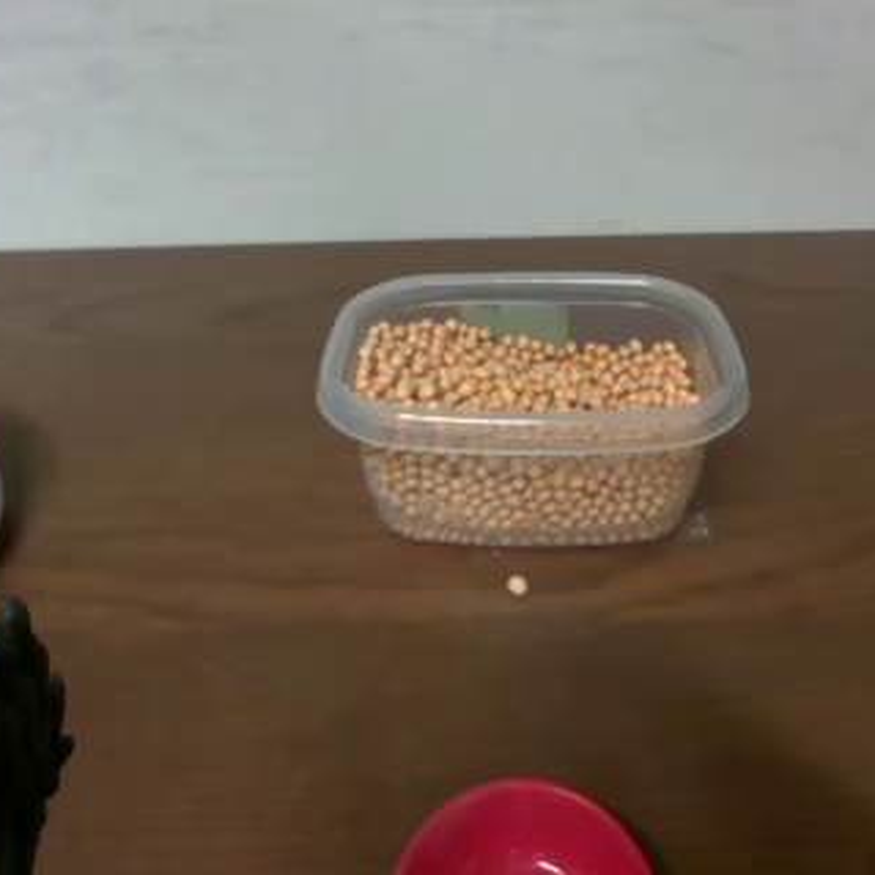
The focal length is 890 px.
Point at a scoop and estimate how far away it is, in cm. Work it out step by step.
Pixel: (522, 829)
Edges: (421, 826), (621, 826)
Apparent size = 621 − 421 = 200 px
Real size ≈ 4.9 cm
Distance = focal length × real size / apparent size = 890 × 4.9 / 200 = 21.8 cm
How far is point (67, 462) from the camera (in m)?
0.410
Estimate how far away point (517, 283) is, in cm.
39.5
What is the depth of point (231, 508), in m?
0.377
